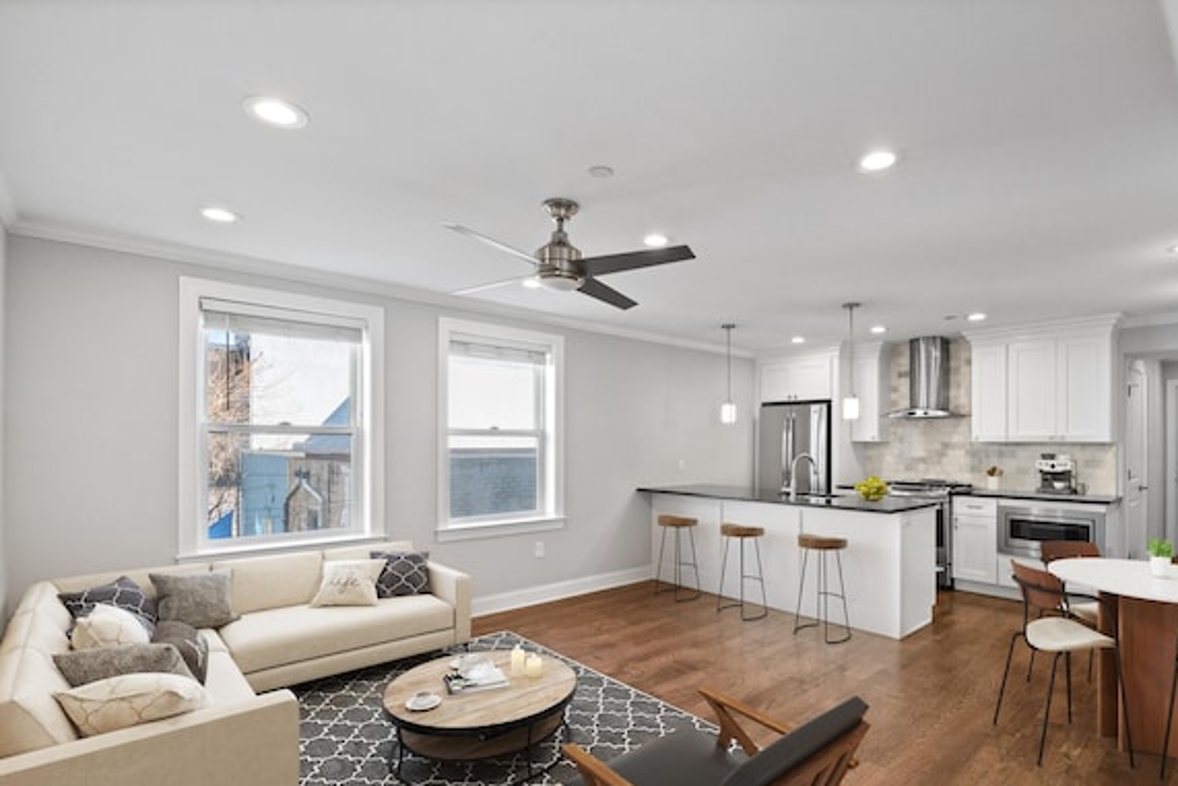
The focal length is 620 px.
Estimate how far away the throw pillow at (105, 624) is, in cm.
261.5
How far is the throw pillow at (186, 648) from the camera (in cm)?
293.0
